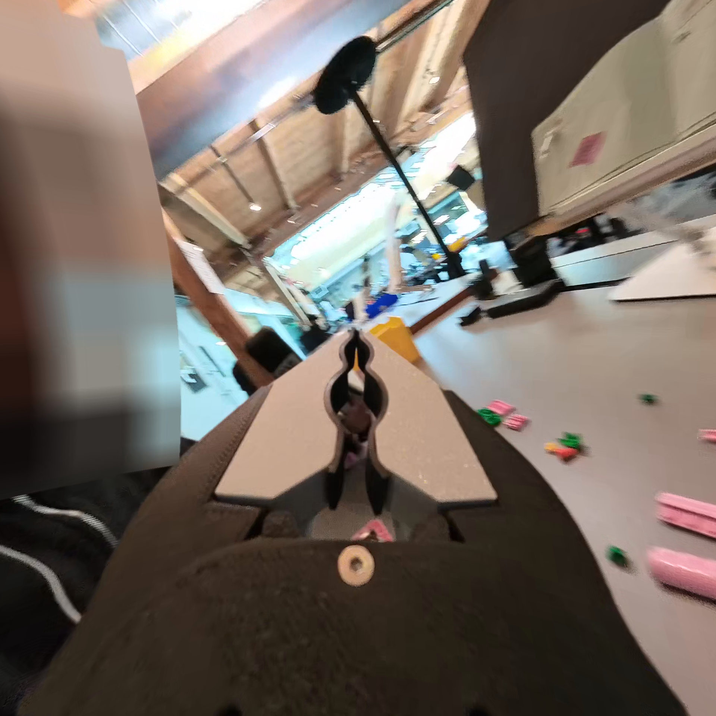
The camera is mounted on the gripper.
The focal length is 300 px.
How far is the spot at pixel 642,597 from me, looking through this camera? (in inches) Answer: Its depth is about 5.5 inches.
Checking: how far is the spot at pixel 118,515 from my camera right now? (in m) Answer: It's 0.306 metres away.
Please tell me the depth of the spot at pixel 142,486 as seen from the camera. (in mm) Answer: 355 millimetres from the camera.
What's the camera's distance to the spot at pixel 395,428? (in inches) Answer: Estimated at 3.2 inches.
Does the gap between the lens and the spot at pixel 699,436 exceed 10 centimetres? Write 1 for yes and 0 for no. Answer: 1
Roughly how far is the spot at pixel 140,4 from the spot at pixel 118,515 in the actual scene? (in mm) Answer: I'd say 2406 millimetres.
